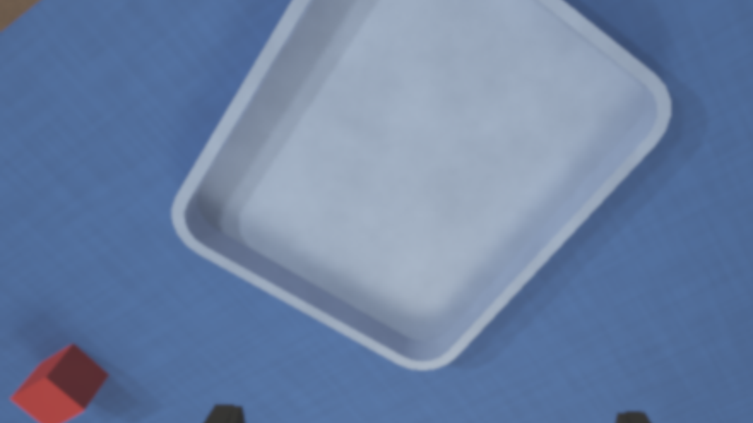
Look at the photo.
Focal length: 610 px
[request] Does the ray from the fingers go within 0.8 in of the tray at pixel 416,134? Yes or no?
[reply] no
[request] Ignoring left-right and up-down, how far ahead of the fingers along the gripper's pointing direction is the cube?
[reply] 8.1 in
[request] is the cube left of the jaws
Yes or no?
[reply] yes
[request] How far are you from pixel 120,156? Measure from the fingertips.
[reply] 12.2 in
[request] Robot, how far forward along the gripper's axis is the tray from your fingertips?
[reply] 9.4 in
